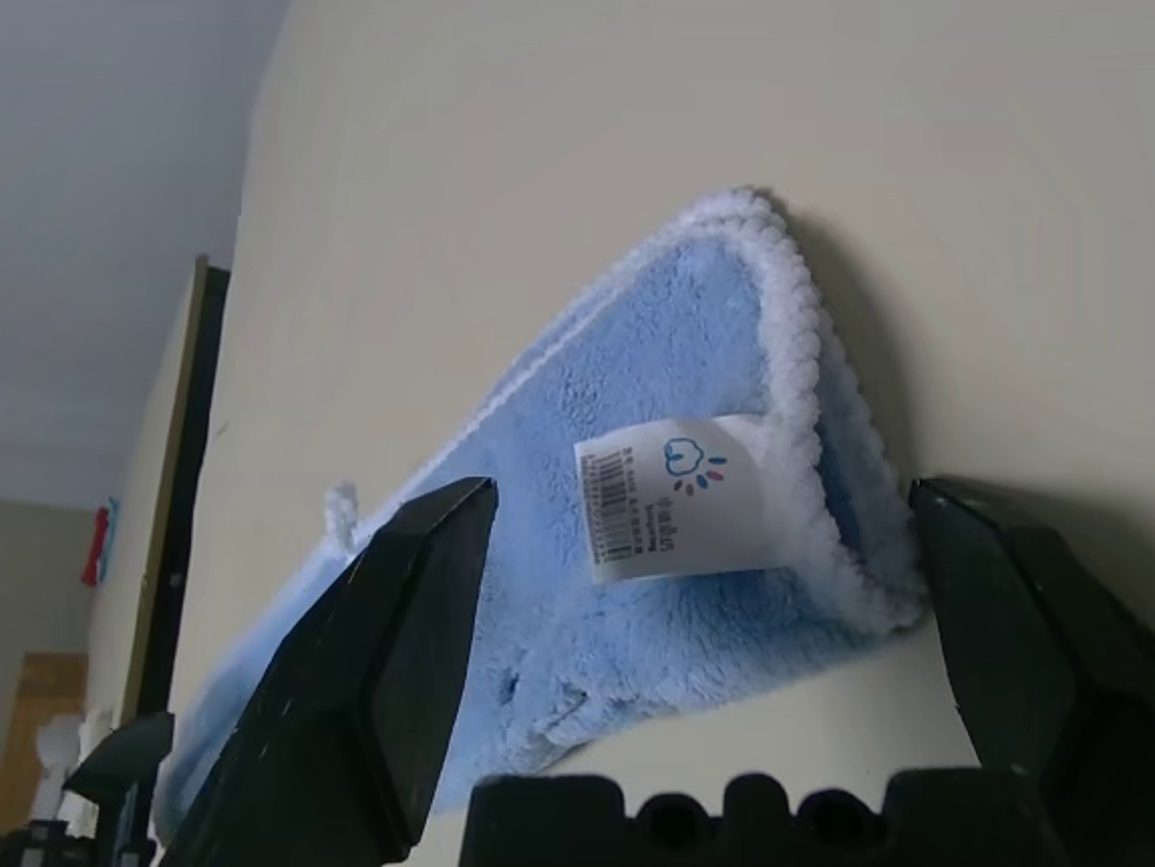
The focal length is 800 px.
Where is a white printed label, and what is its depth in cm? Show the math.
Location: (677, 497)
Opposite edges: (587, 512), (764, 486)
Size in pixels = √((764 − 587)² + (512 − 486)²) = 179 px
Real size ≈ 2.5 cm
Depth = focal length × real size / size in pixels = 800 × 2.5 / 179 = 11.2 cm
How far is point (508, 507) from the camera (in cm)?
17.5
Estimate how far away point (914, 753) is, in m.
0.109
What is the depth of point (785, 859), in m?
0.061
